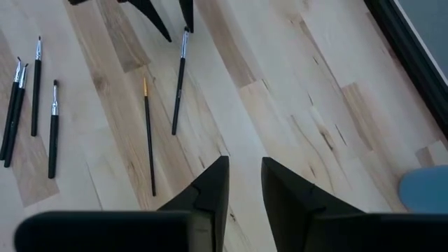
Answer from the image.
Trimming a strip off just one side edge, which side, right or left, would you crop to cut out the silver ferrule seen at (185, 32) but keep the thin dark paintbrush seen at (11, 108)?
right
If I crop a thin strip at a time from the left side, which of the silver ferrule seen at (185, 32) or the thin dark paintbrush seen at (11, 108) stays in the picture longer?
the silver ferrule
